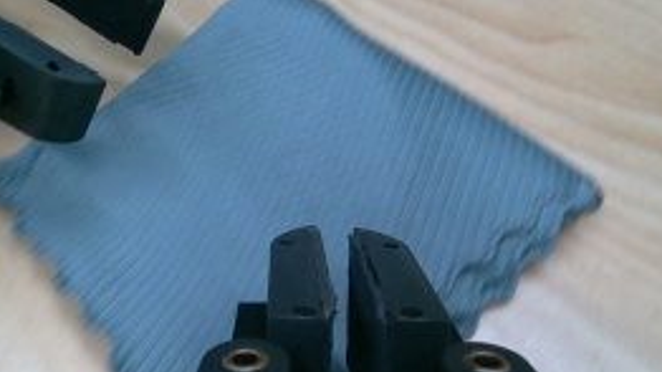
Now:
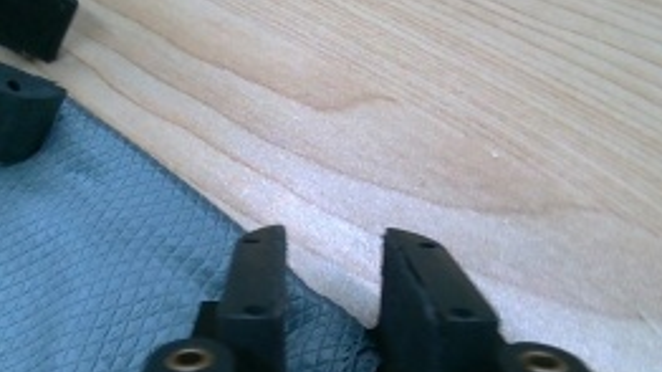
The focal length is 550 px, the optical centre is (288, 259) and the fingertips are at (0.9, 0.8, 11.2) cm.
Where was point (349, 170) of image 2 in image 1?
[554, 79]
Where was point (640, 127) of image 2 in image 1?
out of view
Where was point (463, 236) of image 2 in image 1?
[649, 130]
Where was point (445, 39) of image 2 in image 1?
[631, 4]
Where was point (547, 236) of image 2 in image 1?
out of view
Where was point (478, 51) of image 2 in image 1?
[659, 13]
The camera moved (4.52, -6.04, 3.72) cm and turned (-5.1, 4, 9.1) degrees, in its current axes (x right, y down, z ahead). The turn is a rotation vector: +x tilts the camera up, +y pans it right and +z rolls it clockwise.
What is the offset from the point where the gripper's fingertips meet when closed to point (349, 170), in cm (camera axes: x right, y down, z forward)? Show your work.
In image 1: (554, 79)
Lens distortion: small
Corrected for the turn = (554, 79) rotated by (5.1, -4, -9.1) degrees = (481, -8)
Shift in y = -8 − 170 = -178 px
Pixels from centre = -8 − 259 = -267 px
Depth = (focal length × move down − pixels from centre × move ahead) / shift = (550 × (-6.04) − (-267) × 3.72) / (-178) = (-3322 − (-993.24)) / (-178) = -2328.76 / (-178) = 13.1 cm
Right of the camera = (x − centre x) × depth / focal length = (349 − 288) × 13.1 / 550 = 1.5 cm
Down from the camera = (y − centre y) × depth / focal length = (170 − 259) × 13.1 / 550 = -2.1 cm
From the fingertips = (right, down, depth) − fingertips = (1.5, -2.1, 13.1) − (0.9, 0.8, 11.2) = (0.6, -2.9, 1.9) cm
Is that point where the fingertips would close? no
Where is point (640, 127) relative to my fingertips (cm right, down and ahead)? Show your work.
In image 1: out of view, so can't triangulate
Estimated depth ≈ 12.6 cm
Right of the camera ≈ 8.2 cm
Down from the camera ≈ -3.1 cm
From the fingertips = (right, down, depth) − fingertips = (8.2, -3.1, 12.6) − (0.9, 0.8, 11.2) = (7.3, -3.9, 1.4) cm
Is that point where the fingertips would close? no
